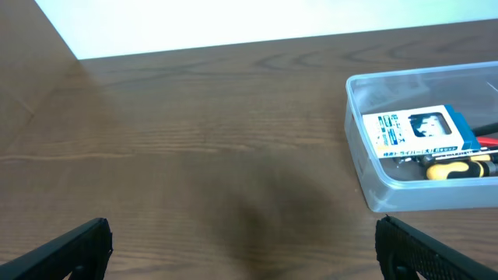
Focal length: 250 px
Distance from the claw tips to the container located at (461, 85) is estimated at 44 cm.
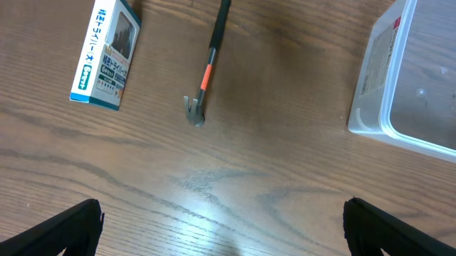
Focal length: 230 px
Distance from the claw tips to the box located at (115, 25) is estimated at 26 cm.
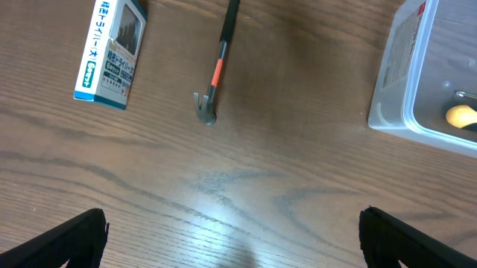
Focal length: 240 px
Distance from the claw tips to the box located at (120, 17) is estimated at 26 cm.
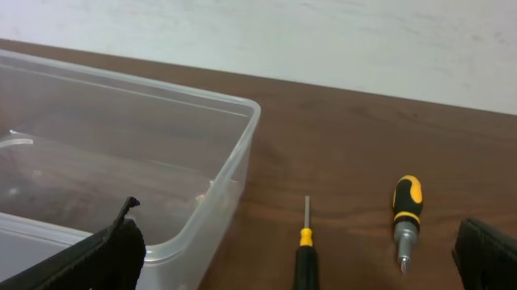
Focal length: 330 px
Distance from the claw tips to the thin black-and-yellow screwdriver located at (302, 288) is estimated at 19 cm.
